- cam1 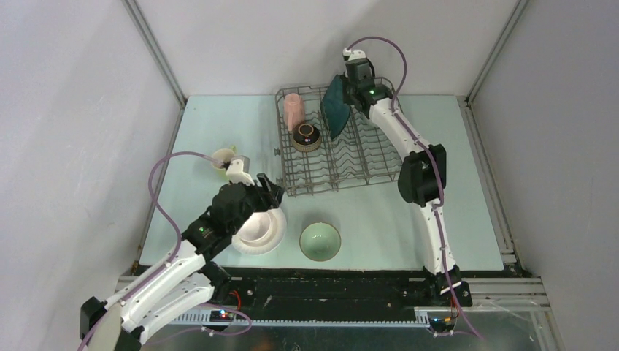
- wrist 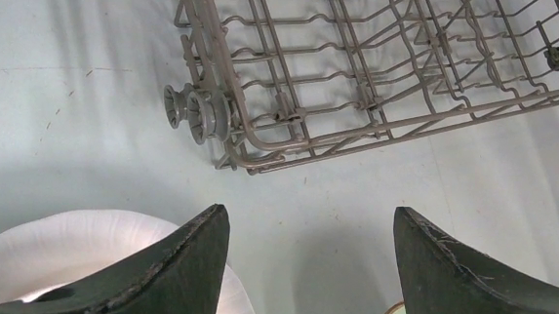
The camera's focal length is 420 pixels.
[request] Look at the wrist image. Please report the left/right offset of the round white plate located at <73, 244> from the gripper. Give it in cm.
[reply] Left: 13.0cm.
